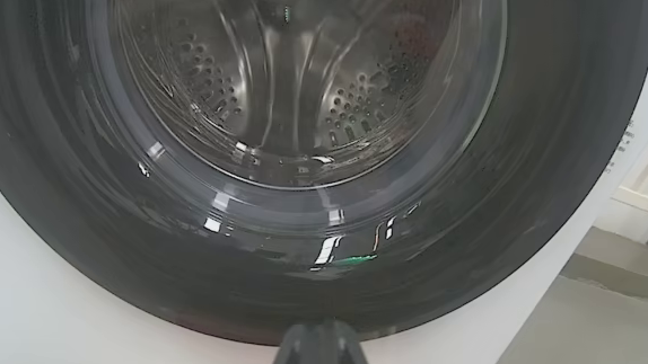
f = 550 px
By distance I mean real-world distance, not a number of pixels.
Estimate the distance that separates the point at (0,232) and the point at (238,356).
=> Approximately 25 cm
Give me the range from the camera to the point at (359,105).
=> Approximately 49 cm
Camera distance of the point at (360,136)?
=> Approximately 50 cm
